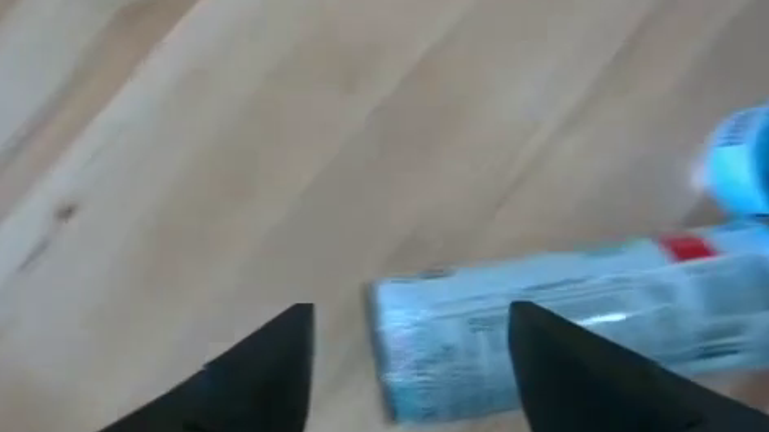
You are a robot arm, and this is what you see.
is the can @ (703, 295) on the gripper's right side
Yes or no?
yes

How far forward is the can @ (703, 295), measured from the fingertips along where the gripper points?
Looking down the gripper's axis, the fingertips are behind the can @ (703, 295) by 3.4 centimeters.

